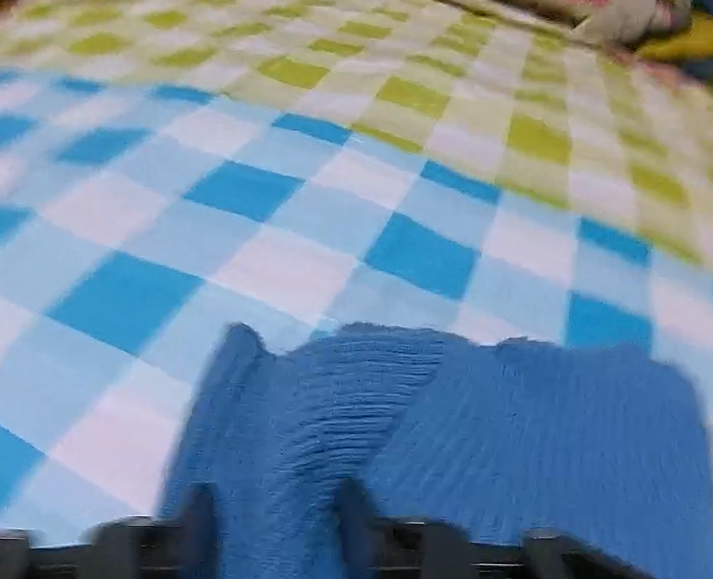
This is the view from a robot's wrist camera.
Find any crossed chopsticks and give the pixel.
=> Can't see any crossed chopsticks.
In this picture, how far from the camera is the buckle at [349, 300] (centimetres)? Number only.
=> Buckle not visible.
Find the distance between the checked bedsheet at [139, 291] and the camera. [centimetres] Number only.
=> 25.7
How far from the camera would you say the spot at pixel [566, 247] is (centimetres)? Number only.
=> 35.6
